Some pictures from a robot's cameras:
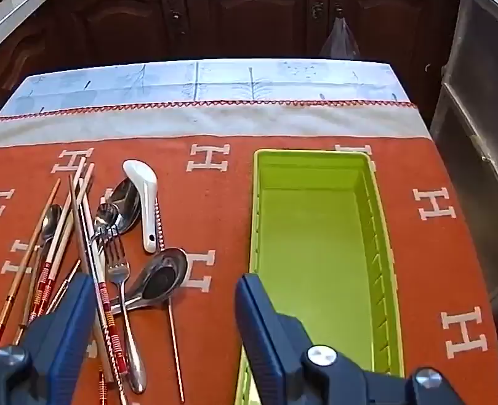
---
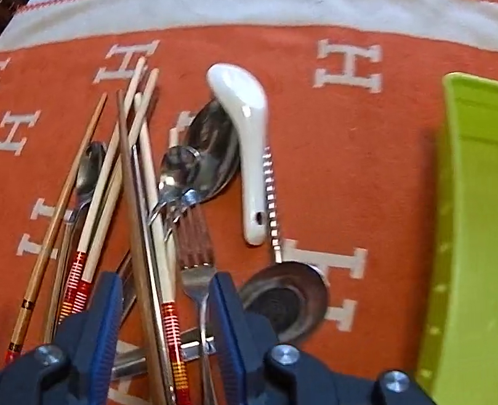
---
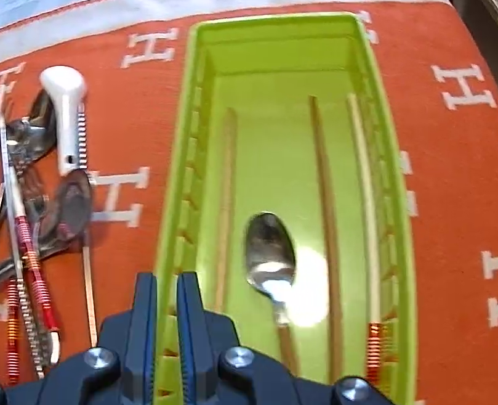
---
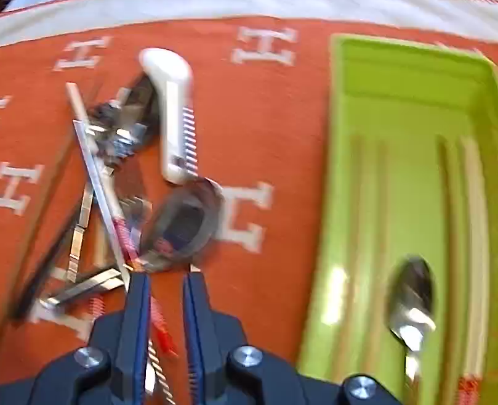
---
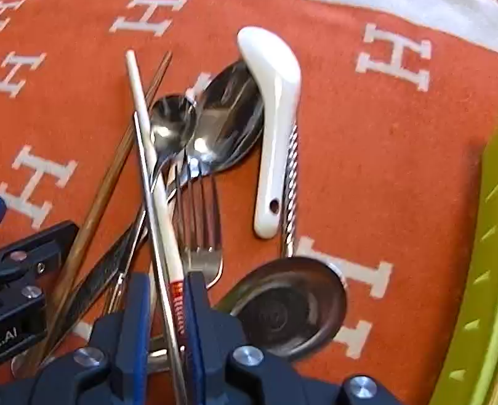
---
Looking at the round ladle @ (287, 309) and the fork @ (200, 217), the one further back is the fork.
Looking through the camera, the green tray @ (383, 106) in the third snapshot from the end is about 19.3cm away.
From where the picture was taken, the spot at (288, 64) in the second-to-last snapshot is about 27.8cm away.
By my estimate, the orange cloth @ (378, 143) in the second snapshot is 22.1cm from the camera.
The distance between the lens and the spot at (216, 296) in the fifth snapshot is 16.4cm.
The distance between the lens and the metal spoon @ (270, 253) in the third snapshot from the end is 20.2cm.
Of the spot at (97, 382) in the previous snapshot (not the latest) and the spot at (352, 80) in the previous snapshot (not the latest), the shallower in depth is the spot at (97, 382) in the previous snapshot (not the latest).
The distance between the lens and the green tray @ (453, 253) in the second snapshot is 14.8cm.
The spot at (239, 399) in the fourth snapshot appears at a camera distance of 7.5cm.
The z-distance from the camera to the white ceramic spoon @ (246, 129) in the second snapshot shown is 21.2cm.
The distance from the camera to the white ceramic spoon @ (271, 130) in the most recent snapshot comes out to 17.5cm.
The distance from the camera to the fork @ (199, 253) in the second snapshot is 20.8cm.
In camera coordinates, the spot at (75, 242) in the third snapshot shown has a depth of 22.6cm.
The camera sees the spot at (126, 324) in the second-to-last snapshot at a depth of 9.2cm.
